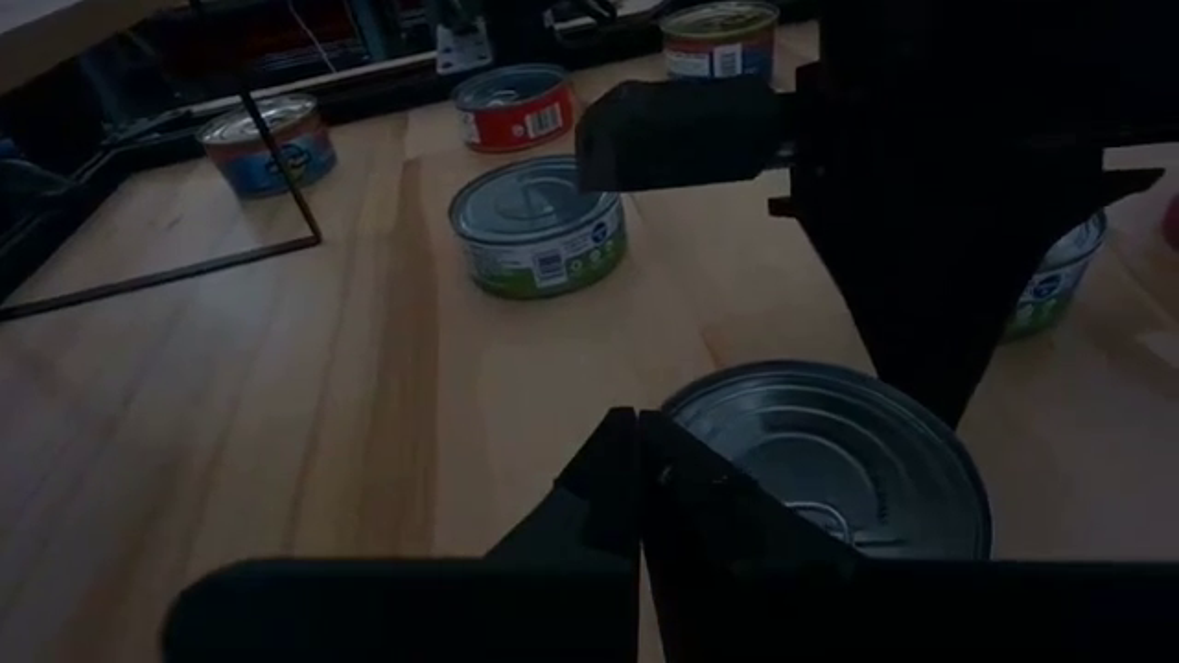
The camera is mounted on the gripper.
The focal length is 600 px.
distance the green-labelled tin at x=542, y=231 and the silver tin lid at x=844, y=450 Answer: 15.8 centimetres
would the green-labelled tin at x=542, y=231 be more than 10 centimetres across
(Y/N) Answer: N
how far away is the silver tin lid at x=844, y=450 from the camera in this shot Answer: 15.2 centimetres
